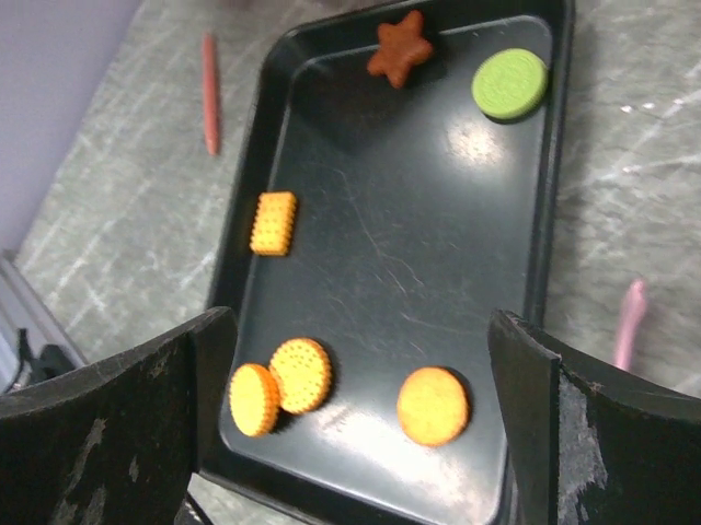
Prompt: Quick check: how far is the brown star located at (404, 49) from the green round cookie located at (512, 76)? Roughly is fine.
Response: ~77 mm.

Prompt: I'm about to grab the green round cookie. How wide is it? Roughly is fine.
Response: ~44 mm.

